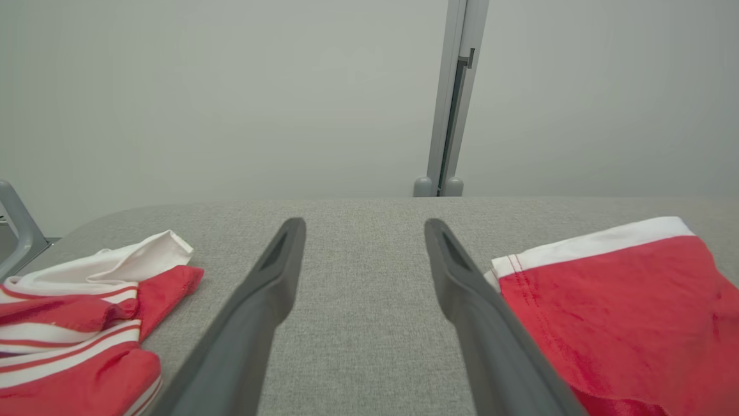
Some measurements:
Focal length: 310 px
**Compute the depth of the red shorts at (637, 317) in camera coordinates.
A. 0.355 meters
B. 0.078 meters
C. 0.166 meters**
C

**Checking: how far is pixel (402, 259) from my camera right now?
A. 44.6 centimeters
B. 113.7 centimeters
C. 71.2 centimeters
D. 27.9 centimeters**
D

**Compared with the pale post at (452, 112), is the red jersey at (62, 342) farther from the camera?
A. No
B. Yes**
A

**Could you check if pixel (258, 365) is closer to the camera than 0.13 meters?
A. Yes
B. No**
A

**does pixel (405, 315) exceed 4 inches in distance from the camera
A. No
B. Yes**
B

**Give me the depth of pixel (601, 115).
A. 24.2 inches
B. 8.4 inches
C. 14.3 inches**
A

